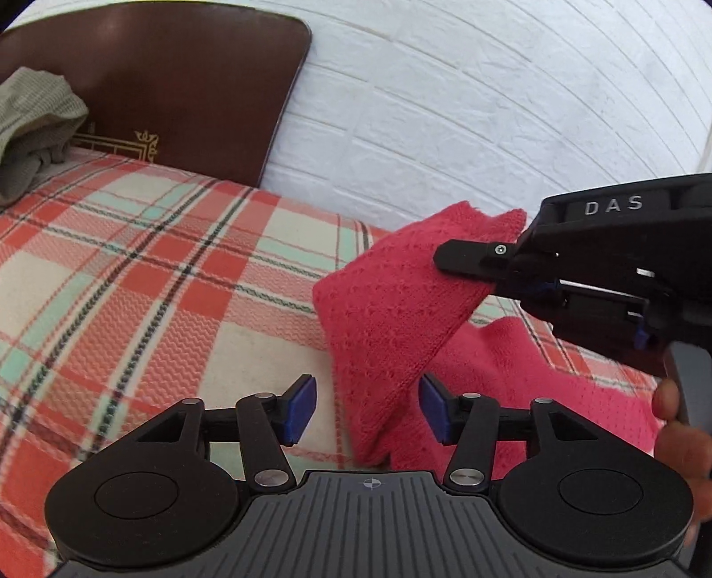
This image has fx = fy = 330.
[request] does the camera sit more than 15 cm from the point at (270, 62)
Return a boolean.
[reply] true
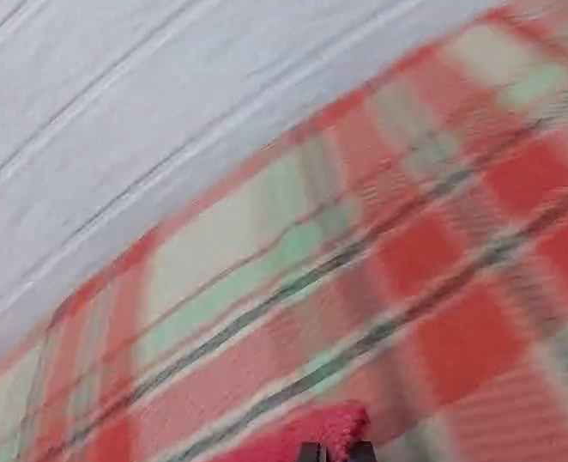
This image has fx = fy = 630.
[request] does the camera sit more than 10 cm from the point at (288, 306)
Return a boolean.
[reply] true
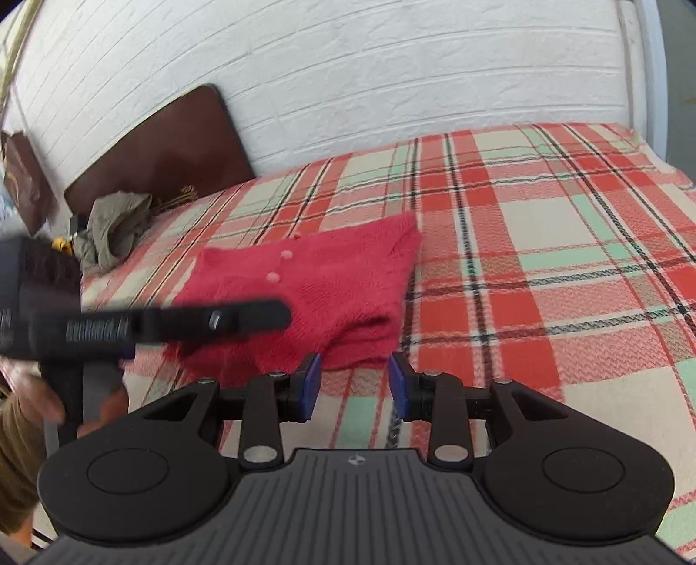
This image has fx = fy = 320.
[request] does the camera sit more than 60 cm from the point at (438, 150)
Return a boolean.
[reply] false
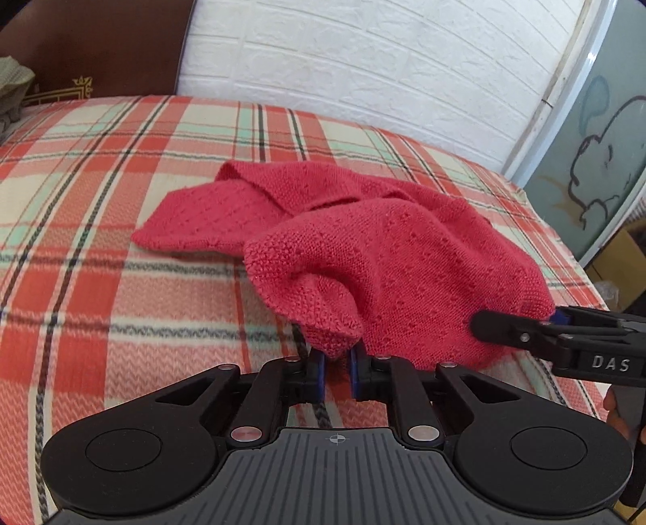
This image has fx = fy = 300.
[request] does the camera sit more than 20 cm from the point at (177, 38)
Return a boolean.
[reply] true
